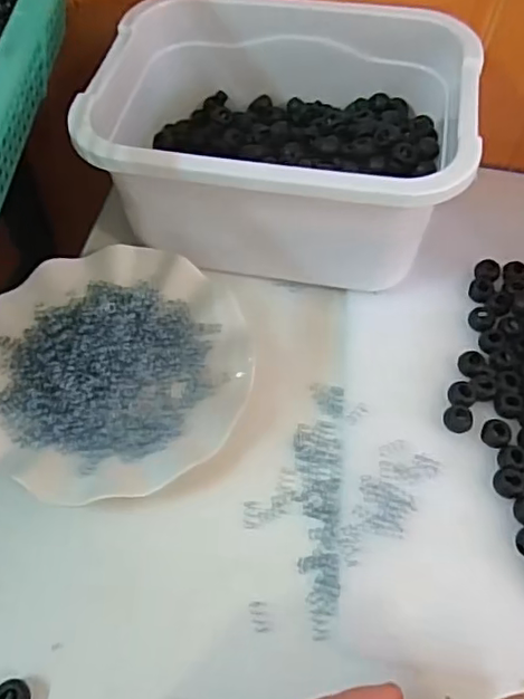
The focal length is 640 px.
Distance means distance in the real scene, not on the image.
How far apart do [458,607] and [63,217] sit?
1.556 ft

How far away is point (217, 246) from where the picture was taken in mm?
451

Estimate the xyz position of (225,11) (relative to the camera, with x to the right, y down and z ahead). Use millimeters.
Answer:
(-27, -249, 463)

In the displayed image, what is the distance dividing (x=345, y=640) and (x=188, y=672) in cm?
8.6

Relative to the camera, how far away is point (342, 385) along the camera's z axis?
1.417 ft

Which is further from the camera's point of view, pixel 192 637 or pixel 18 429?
pixel 18 429

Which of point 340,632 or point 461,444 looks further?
point 461,444

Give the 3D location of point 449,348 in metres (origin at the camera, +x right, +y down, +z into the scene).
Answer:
(0.129, -0.001, 0.441)

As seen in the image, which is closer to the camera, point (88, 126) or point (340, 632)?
point (340, 632)

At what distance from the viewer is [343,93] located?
1.646 feet

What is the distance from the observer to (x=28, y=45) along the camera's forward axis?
11.96 inches

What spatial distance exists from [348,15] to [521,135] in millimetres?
185

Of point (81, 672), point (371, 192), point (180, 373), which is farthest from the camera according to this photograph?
point (180, 373)

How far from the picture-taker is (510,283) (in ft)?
1.53

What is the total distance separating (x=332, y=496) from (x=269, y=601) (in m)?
0.07

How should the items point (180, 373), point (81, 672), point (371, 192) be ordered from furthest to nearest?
point (180, 373)
point (371, 192)
point (81, 672)

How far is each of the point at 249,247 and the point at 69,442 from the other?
0.581 ft

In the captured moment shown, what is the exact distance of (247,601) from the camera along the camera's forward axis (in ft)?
1.17

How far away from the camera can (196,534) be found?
14.70 inches

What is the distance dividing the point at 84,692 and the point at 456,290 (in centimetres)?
34.9

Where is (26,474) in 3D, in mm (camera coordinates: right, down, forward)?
(-139, 73, 371)

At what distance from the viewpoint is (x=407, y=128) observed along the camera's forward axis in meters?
0.45

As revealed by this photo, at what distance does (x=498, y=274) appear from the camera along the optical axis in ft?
1.54
